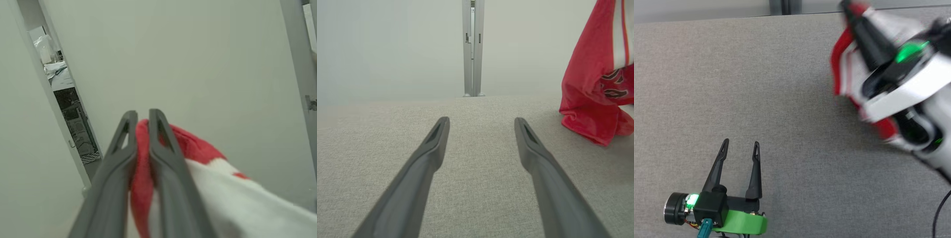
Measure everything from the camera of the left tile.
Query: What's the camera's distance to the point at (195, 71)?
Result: 71.3 cm, roughly.
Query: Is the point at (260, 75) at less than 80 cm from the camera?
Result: Yes
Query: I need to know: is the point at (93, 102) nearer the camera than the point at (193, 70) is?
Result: No
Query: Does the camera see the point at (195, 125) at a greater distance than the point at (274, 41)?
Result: Yes
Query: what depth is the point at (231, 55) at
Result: 62.5 cm, roughly.
